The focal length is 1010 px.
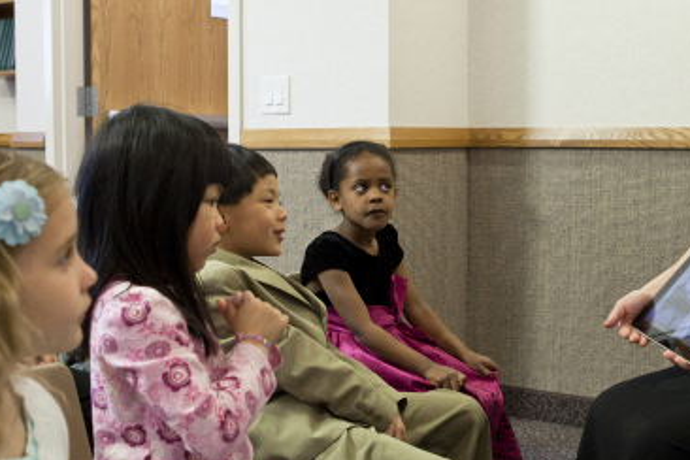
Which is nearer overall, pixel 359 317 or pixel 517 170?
pixel 359 317

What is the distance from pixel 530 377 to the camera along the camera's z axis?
3.20 meters

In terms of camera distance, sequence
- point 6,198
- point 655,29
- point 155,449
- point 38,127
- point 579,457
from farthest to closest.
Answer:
1. point 38,127
2. point 655,29
3. point 579,457
4. point 155,449
5. point 6,198

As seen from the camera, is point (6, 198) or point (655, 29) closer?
point (6, 198)

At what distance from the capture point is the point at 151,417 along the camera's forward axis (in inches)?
49.1

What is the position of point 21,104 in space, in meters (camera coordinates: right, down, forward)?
(-1.24, -0.49, 4.05)

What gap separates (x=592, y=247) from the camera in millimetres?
3019

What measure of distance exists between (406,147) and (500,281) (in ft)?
1.87

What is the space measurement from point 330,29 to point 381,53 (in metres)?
0.21

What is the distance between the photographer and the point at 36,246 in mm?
894

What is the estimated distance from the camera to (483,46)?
3235 millimetres

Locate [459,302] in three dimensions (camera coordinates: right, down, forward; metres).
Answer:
(0.37, 0.24, 3.28)

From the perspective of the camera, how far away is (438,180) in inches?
124

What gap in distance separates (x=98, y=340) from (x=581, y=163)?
2.08 metres

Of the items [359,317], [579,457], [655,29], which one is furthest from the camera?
[655,29]

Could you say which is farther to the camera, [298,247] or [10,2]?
[10,2]

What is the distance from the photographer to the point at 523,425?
10.3 ft

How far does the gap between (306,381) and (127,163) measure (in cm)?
61

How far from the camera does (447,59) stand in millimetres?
3191

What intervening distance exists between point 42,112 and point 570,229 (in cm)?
211

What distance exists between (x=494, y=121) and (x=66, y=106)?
1643 millimetres

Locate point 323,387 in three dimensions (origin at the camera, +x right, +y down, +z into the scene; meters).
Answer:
(-0.04, 0.28, 1.80)

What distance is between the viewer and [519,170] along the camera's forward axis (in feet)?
10.4
